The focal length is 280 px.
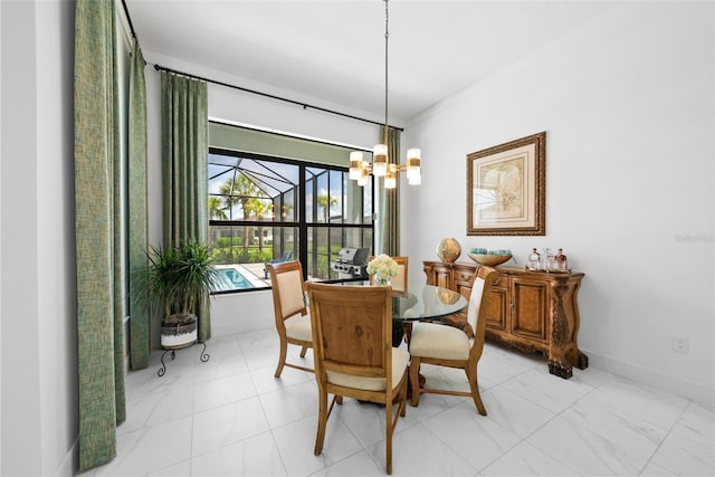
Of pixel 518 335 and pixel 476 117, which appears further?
pixel 476 117

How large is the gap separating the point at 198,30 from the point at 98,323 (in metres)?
2.56

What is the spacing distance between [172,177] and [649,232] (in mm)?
4191

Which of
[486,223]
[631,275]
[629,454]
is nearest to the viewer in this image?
[629,454]

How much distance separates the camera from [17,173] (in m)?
1.10

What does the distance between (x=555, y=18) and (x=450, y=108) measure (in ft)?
4.74

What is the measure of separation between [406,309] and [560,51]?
111 inches

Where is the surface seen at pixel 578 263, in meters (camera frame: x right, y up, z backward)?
(2.00, -0.22, -2.54)

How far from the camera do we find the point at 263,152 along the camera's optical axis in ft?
11.8

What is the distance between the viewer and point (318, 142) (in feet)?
12.9

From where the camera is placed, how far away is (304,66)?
302 centimetres

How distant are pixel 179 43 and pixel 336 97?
176 cm

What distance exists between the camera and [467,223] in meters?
3.50

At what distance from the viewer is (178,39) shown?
8.66ft

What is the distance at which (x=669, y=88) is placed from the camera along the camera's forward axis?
205 centimetres

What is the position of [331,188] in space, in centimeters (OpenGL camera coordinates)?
(-39, 74, -412)

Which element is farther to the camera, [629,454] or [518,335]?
[518,335]

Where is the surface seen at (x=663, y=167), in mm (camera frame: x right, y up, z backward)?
(2266, 530, -2074)

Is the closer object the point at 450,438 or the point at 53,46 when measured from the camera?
the point at 53,46

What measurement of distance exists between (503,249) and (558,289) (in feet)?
2.86

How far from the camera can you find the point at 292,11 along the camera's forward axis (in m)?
2.29

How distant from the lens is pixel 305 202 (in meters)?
3.89

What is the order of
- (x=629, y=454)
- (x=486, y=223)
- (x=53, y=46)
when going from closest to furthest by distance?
1. (x=53, y=46)
2. (x=629, y=454)
3. (x=486, y=223)
